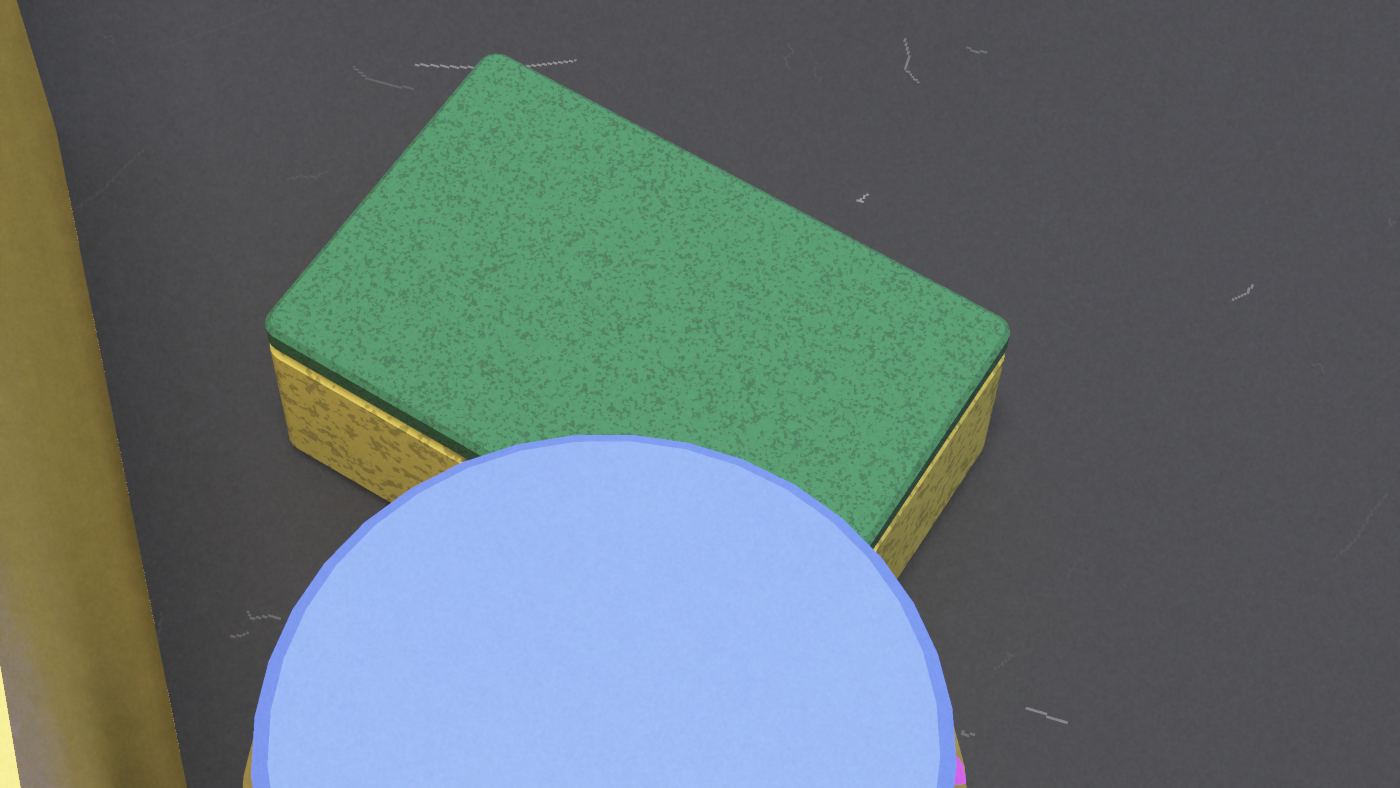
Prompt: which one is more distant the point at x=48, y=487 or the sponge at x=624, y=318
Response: The more distant is the sponge at x=624, y=318.

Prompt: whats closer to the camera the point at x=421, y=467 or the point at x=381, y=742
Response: The point at x=381, y=742 is closest.

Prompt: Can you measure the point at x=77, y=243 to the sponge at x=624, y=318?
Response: ~114 mm

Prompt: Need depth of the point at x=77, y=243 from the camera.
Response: Approximately 505 mm.

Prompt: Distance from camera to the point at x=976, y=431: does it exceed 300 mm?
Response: yes

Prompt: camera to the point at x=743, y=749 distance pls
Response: The camera is 303 mm from the point at x=743, y=749.

